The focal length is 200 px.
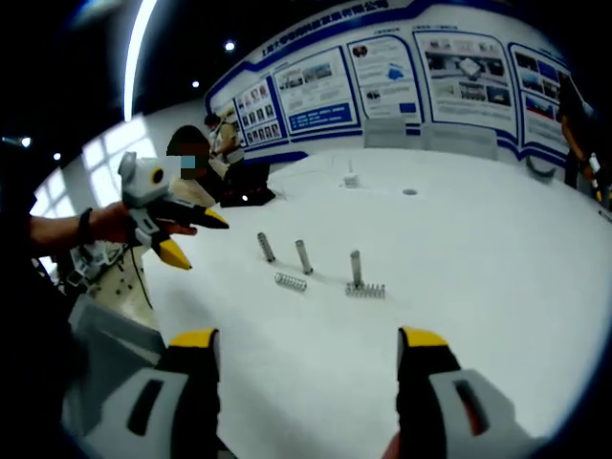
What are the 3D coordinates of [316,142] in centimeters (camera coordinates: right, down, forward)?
(10.5, -129.1, 252.2)

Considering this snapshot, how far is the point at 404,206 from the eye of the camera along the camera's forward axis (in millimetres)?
414

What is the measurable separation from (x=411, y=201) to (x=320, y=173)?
1.379 ft

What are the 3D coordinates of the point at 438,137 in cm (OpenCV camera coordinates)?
(64.3, -49.6, 75.8)

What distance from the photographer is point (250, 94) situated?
102.92 inches

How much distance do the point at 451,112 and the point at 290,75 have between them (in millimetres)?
2042

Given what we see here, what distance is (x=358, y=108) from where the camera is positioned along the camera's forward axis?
6.195 ft

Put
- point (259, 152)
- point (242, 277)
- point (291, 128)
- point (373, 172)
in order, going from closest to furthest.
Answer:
point (242, 277), point (373, 172), point (291, 128), point (259, 152)

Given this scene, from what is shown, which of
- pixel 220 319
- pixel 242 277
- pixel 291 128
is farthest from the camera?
pixel 291 128

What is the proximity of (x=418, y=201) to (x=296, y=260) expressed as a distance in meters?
0.31

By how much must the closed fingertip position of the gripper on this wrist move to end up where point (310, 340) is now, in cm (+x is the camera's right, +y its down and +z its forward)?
(-0.3, 5.8, 8.4)

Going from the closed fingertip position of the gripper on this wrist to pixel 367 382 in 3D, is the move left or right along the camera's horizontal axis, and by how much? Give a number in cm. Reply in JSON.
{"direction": "right", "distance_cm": 5.3}

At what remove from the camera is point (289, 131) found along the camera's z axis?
267.4cm

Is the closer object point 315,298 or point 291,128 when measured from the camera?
point 315,298

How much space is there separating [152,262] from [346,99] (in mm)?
2359

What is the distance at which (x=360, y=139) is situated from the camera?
83.75 inches

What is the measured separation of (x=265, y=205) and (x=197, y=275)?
0.31 meters

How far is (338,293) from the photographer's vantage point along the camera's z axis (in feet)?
0.86

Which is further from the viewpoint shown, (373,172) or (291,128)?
(291,128)

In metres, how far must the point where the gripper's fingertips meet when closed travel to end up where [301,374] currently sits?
0.10

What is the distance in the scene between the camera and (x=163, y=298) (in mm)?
324

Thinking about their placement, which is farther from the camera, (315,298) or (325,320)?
(315,298)

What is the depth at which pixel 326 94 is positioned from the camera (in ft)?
6.51

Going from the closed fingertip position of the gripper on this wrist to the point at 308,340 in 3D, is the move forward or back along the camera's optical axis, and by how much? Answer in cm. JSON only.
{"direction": "forward", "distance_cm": 8.5}

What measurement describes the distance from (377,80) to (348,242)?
2.12 metres

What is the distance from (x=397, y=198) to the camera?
451 mm

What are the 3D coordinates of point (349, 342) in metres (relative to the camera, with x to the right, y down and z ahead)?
(0.044, 0.117, 0.197)
